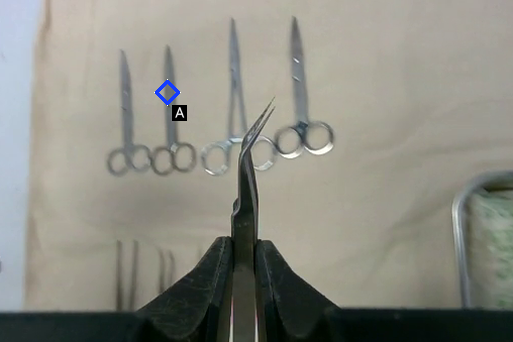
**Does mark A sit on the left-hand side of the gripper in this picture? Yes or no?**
Yes.

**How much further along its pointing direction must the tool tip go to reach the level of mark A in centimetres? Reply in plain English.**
Approx. 26.3 cm.

